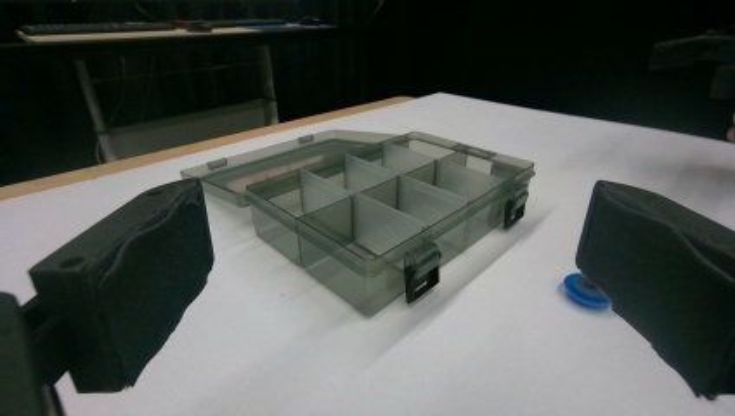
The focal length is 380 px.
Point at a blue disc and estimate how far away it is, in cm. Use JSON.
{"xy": [585, 293], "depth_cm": 22.1}
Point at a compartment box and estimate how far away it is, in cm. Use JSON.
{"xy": [373, 203], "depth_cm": 25.0}
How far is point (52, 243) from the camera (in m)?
0.279
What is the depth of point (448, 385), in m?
0.174
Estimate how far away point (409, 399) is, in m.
0.168
